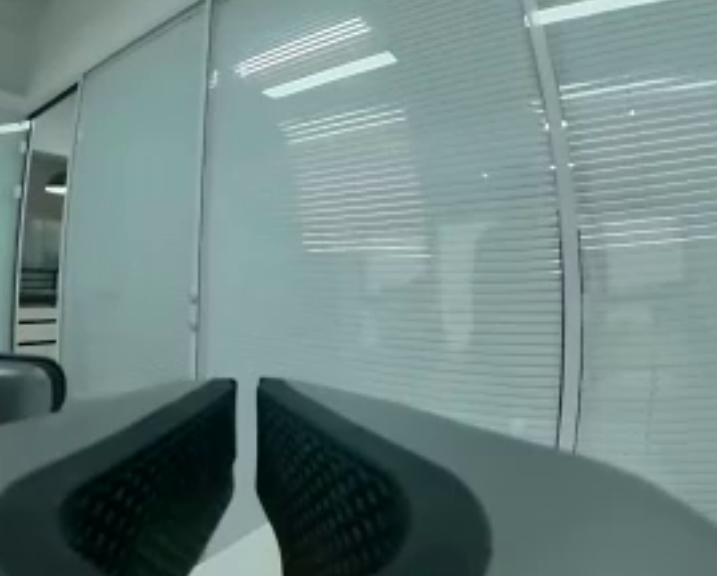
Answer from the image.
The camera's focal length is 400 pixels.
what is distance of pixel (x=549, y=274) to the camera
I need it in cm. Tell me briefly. The distance between the lens and pixel (x=549, y=274) is 84.5 centimeters.
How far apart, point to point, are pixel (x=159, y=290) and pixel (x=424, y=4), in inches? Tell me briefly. A string stretched from pixel (x=159, y=290) to pixel (x=424, y=4) would measure 49.5 inches.
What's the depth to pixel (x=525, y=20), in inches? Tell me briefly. Pixel (x=525, y=20) lies at roughly 31.1 inches from the camera.
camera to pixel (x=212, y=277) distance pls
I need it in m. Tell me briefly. From where the picture was taken, pixel (x=212, y=277) is about 1.234 meters away.
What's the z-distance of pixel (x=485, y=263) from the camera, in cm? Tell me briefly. Relative to the camera, pixel (x=485, y=263) sits at a depth of 90.5 centimeters.
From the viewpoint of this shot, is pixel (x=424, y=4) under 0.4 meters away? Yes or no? No.
